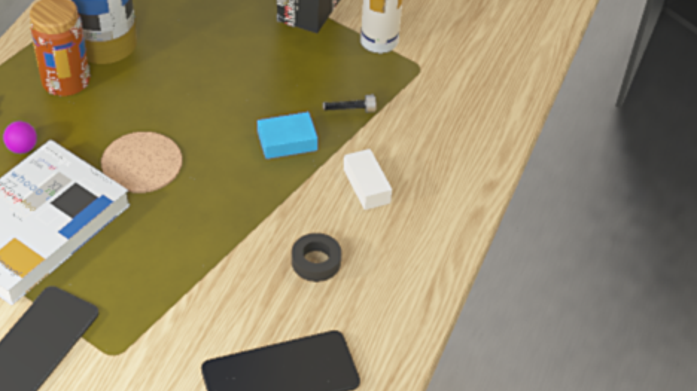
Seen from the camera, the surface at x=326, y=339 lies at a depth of 1.30 meters.
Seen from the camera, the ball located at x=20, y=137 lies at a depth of 1.45 meters.
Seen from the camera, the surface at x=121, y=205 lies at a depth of 1.42 meters.
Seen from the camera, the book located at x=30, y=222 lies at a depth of 1.37 meters.
